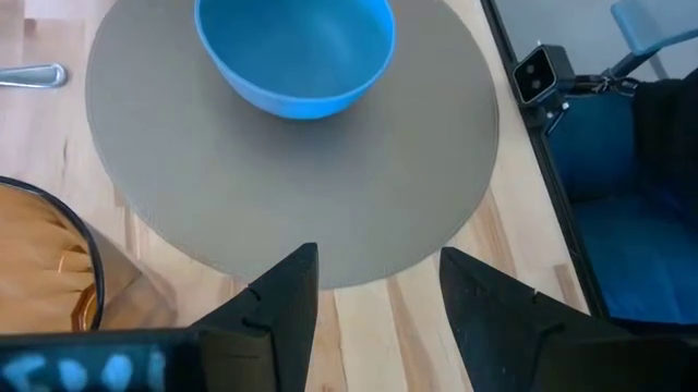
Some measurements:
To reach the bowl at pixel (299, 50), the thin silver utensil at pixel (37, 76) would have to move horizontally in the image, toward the right.
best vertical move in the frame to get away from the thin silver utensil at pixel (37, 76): down
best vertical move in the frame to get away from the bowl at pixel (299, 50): down
